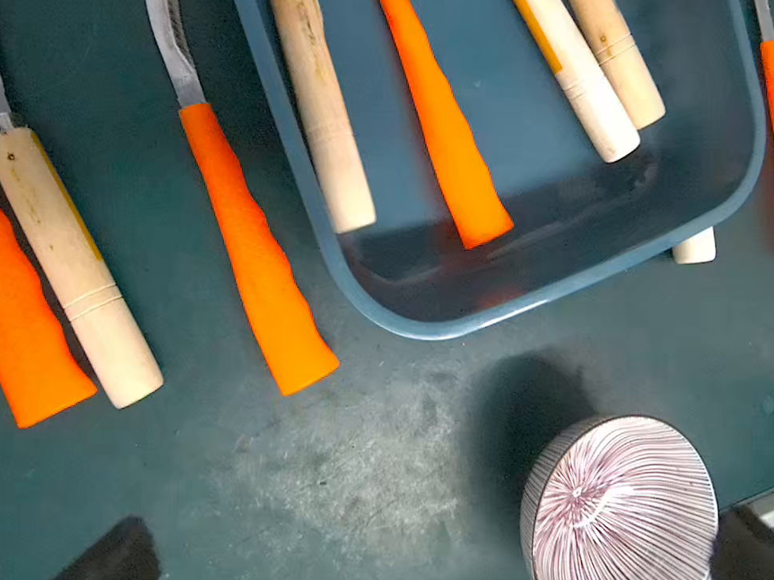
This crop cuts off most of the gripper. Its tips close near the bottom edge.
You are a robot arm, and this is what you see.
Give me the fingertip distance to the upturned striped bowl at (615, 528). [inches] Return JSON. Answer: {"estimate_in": 10.8}
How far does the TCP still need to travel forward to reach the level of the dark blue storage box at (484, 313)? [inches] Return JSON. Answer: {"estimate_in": 5.4}
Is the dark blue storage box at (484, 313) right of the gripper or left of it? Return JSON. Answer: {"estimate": "right"}
